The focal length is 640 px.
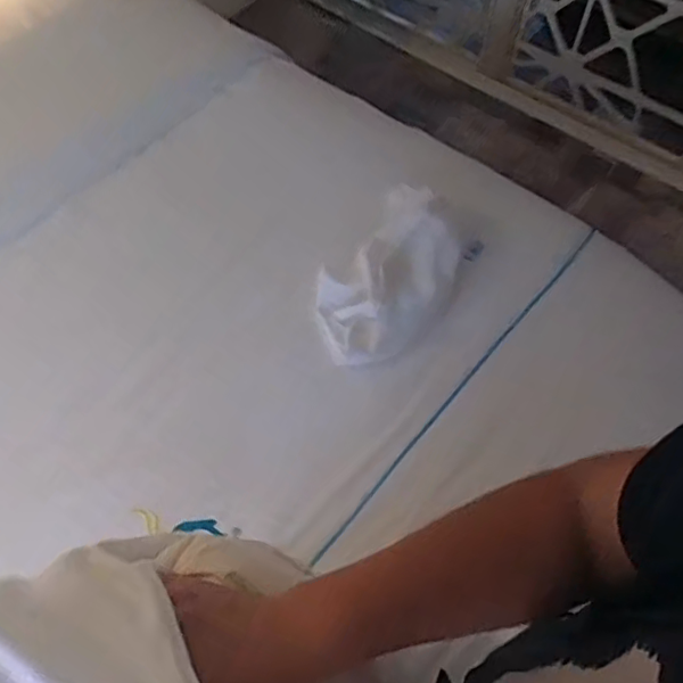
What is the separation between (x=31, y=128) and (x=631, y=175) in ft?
4.584

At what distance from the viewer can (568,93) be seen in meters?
1.646

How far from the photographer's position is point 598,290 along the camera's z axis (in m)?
1.093

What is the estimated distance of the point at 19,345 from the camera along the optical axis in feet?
3.077

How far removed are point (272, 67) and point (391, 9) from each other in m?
0.715

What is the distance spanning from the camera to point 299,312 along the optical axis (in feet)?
3.246

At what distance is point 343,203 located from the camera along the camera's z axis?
3.201ft

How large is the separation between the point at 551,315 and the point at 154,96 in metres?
0.853

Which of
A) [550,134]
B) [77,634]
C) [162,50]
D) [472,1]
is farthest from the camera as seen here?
[550,134]

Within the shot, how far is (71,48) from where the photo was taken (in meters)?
1.270

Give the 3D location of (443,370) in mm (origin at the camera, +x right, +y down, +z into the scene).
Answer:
(159, 45, 1002)

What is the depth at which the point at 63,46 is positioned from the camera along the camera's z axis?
49.91 inches

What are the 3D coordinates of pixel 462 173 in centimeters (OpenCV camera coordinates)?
(21.5, -29.8, 113.7)

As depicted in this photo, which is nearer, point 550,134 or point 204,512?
point 204,512

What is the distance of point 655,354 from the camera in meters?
1.114

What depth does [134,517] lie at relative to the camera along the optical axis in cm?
85.9

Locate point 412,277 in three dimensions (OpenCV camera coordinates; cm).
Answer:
(11.2, -10.1, 101.1)

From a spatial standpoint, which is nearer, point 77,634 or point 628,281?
point 77,634

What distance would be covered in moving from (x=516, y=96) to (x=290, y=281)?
1054mm

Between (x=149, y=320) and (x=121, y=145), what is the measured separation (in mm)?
506

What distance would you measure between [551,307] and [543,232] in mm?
126

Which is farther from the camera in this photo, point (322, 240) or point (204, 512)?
point (322, 240)

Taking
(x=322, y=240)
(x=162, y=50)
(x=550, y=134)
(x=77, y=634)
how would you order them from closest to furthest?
1. (x=77, y=634)
2. (x=322, y=240)
3. (x=162, y=50)
4. (x=550, y=134)
